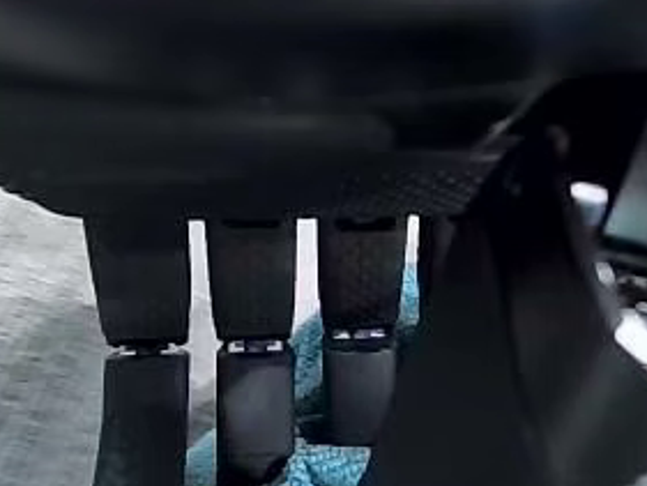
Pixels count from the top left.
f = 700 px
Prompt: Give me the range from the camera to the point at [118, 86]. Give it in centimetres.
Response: That's 6.2 cm.

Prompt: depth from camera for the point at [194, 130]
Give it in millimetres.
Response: 67 mm from the camera.

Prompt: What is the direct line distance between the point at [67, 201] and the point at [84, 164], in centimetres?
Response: Somewhere around 1.2 cm.

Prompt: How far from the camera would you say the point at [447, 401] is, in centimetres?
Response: Around 6.5 cm.

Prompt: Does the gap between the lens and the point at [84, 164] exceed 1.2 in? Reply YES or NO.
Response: YES

